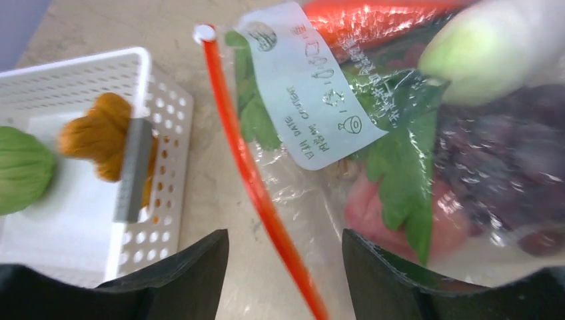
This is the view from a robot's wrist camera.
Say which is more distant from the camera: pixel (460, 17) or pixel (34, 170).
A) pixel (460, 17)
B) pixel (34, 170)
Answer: B
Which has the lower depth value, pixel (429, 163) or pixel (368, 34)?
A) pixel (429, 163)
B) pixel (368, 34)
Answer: A
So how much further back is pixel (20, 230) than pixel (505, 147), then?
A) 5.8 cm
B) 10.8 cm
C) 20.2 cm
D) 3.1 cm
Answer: C
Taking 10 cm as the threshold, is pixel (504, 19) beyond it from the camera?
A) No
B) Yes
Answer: B
